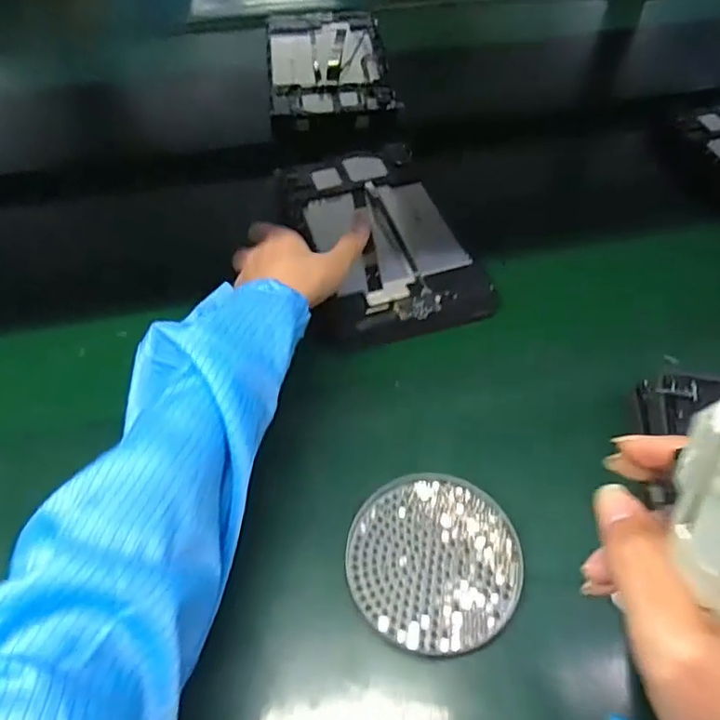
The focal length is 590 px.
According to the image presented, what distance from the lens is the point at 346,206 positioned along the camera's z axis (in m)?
0.598

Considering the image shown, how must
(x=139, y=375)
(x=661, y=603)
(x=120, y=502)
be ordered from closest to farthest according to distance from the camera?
(x=661, y=603)
(x=120, y=502)
(x=139, y=375)

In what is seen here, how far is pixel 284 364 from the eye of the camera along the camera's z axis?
1.207ft

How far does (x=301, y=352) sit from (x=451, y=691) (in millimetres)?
292

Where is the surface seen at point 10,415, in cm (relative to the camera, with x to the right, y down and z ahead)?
(-33.7, 5.3, 56.5)

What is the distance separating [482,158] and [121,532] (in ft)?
1.920

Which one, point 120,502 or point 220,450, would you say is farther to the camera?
point 220,450

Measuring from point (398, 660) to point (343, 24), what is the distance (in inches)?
30.93

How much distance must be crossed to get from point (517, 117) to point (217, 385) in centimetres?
54.1

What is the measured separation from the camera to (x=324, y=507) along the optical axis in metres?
0.495

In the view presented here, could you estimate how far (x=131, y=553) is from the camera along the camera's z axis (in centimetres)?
26.1

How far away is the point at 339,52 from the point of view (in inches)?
30.38

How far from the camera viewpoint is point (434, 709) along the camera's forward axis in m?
0.439

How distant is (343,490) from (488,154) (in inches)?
17.05

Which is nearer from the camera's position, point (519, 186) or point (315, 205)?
point (315, 205)

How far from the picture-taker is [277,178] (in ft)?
2.046

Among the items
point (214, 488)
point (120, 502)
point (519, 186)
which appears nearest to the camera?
point (120, 502)

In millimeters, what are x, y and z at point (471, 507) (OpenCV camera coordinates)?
(78, 104, 414)

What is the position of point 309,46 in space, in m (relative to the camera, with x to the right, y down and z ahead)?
(-0.067, -0.414, 0.775)

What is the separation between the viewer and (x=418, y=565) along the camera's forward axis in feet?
1.301

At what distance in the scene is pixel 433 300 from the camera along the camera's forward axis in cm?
52.2

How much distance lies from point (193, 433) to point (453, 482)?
0.199 metres
